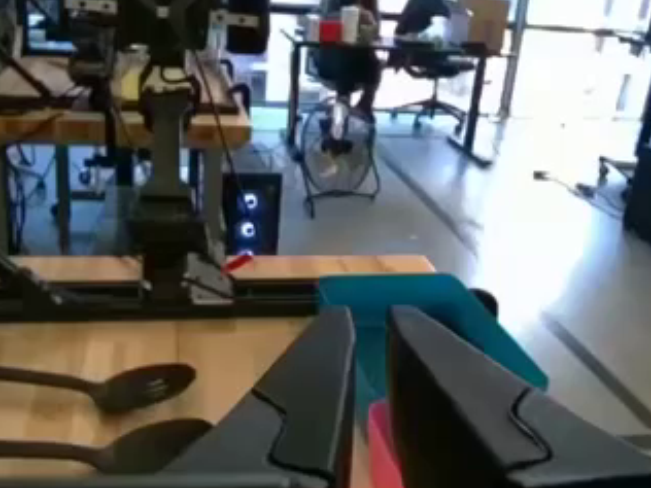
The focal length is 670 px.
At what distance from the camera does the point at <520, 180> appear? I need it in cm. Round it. The point at <520, 180> sits about 453 cm away.
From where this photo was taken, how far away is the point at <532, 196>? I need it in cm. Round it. Estimated at 422 cm.
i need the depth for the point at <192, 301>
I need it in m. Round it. The point at <192, 301> sits about 0.84 m away.
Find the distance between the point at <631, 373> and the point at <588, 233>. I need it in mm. Approximately 1426 mm.
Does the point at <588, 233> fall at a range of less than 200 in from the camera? Yes
